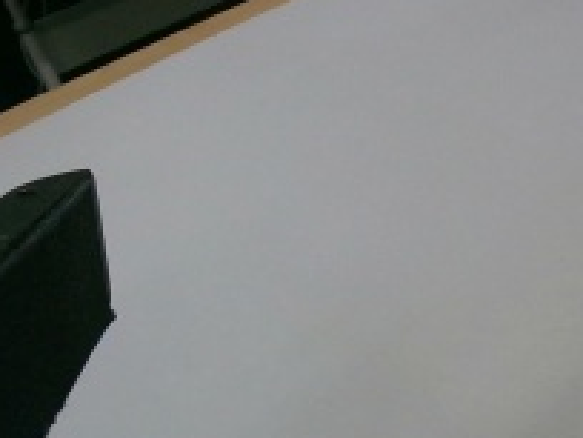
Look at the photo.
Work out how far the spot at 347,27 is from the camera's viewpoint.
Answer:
about 48.4 centimeters
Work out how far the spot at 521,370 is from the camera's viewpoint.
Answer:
about 20.5 centimeters
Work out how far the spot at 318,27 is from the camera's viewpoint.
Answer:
about 49.8 centimeters
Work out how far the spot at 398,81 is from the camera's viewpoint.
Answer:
about 38.8 centimeters
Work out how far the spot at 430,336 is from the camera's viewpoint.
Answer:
about 22.6 centimeters
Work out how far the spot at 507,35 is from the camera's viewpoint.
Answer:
about 40.5 centimeters
